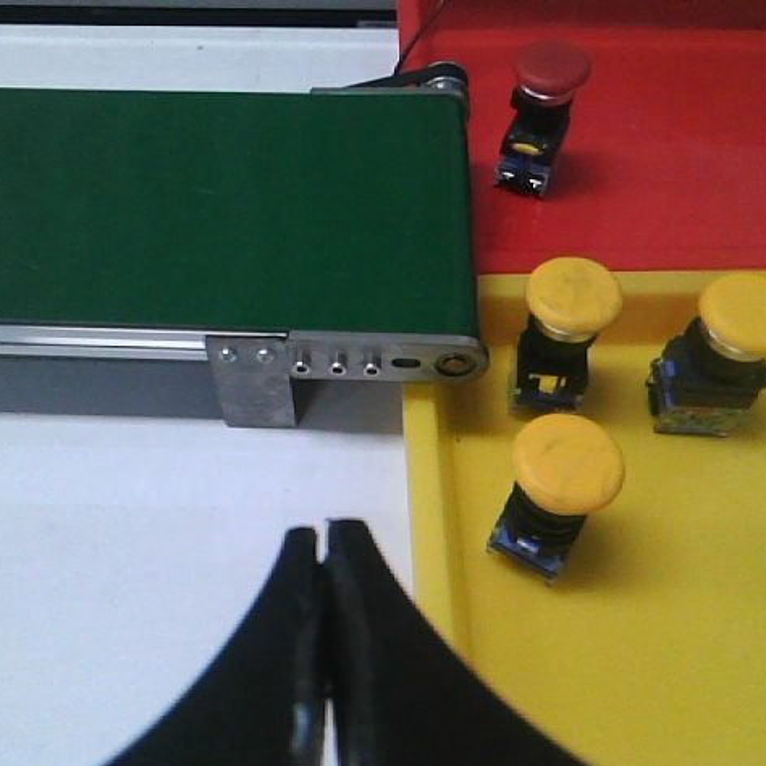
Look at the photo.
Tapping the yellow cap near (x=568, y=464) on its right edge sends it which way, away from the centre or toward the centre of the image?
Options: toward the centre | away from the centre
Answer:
toward the centre
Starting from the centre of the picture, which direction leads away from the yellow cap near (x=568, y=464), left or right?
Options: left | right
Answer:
left
